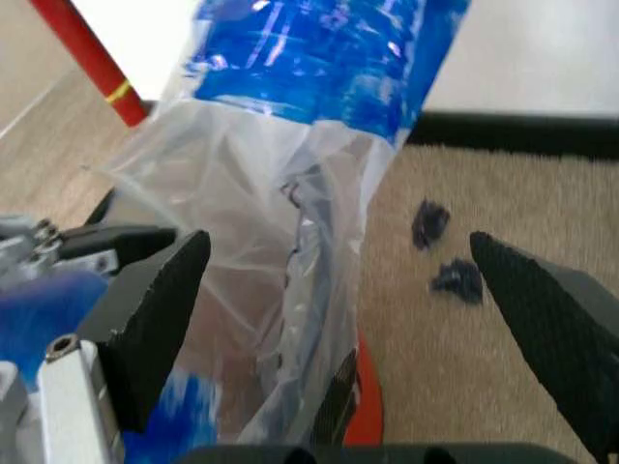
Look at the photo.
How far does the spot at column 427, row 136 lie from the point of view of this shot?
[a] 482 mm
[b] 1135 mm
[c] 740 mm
[a]

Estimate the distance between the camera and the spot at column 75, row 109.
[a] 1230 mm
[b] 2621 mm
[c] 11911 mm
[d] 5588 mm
[a]

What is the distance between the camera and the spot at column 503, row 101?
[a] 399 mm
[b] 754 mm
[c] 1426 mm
[a]

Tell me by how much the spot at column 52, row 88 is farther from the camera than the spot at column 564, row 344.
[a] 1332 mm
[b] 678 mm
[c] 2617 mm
[a]

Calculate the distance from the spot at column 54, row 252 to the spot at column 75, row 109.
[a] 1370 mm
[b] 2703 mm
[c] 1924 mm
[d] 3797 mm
[a]

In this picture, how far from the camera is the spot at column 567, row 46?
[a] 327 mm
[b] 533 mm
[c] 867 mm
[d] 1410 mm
[a]

